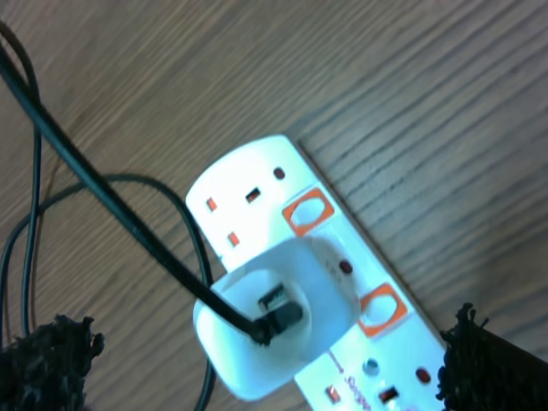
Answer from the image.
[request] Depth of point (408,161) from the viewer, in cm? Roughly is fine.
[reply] ~18 cm.
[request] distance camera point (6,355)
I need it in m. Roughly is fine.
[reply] ~0.07 m.
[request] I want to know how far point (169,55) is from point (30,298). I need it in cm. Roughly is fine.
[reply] ~21 cm.
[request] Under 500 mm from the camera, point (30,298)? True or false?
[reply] True.
